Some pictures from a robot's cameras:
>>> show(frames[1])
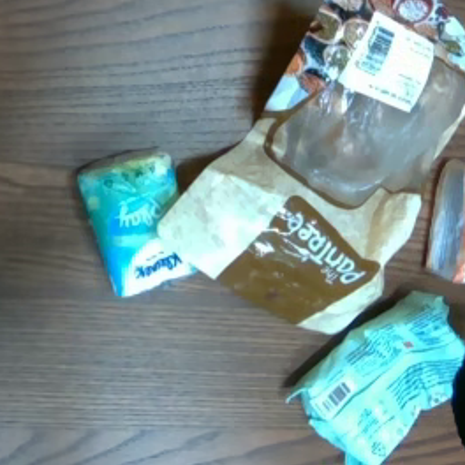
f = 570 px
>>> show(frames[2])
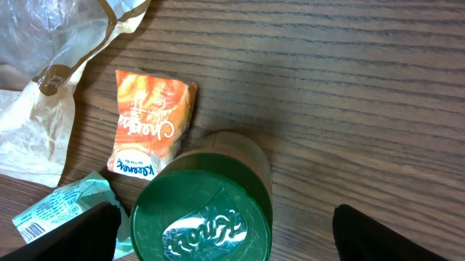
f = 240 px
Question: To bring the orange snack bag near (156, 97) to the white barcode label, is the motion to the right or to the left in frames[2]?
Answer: left

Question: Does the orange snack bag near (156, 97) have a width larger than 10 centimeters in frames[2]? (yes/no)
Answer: no

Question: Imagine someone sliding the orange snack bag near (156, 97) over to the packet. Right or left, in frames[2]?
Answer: left

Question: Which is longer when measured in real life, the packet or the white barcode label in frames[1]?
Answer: the packet

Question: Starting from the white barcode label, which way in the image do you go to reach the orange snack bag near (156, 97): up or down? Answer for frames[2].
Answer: up

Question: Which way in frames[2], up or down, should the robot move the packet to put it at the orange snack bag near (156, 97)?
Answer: up

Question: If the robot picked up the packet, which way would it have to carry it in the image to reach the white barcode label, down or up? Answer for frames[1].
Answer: up

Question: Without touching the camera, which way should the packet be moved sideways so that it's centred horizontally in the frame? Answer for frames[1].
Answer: left

